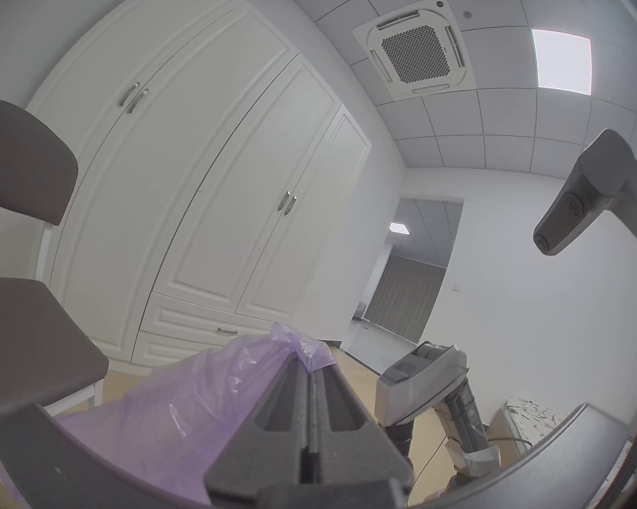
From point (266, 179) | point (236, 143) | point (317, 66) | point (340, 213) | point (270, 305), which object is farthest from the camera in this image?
point (317, 66)

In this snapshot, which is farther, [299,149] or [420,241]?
[420,241]

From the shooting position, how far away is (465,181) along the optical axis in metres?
2.248

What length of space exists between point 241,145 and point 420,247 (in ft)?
19.870

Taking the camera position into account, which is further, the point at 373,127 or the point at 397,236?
the point at 397,236

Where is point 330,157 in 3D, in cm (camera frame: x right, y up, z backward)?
(7.6, 56.7, -109.8)

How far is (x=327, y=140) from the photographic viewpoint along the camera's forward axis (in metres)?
1.049

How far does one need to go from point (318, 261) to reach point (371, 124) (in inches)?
76.66

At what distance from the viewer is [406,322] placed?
5211mm

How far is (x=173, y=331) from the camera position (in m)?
0.716

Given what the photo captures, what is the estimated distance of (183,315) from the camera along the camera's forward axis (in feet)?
2.430

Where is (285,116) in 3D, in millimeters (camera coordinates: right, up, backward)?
(-151, 667, -841)

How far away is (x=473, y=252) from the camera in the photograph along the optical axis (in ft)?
6.452

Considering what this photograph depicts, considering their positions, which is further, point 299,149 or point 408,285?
point 408,285

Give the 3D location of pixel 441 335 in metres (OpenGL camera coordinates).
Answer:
(1.356, -0.891, -1.933)

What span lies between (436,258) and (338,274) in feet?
15.825

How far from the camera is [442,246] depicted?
4956mm

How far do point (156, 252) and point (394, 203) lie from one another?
293.2 centimetres

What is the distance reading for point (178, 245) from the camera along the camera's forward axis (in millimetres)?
677

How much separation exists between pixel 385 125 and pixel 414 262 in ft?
15.354

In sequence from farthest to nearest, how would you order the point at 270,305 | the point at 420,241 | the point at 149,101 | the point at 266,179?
the point at 420,241
the point at 270,305
the point at 266,179
the point at 149,101

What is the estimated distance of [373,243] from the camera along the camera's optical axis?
266.8 centimetres

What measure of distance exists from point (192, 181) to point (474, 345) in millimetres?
2631
